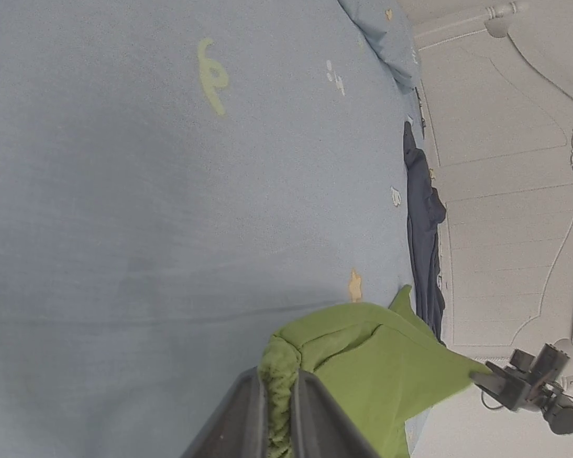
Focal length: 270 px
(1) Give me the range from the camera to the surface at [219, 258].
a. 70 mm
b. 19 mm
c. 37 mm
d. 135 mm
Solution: d. 135 mm
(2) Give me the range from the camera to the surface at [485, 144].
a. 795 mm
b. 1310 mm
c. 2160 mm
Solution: a. 795 mm
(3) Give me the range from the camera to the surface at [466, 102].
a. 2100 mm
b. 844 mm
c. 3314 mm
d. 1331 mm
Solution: b. 844 mm
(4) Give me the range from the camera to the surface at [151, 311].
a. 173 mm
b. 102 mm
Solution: b. 102 mm
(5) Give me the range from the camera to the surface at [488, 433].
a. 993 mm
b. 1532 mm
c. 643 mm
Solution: c. 643 mm
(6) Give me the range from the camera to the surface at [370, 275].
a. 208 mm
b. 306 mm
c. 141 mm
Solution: b. 306 mm
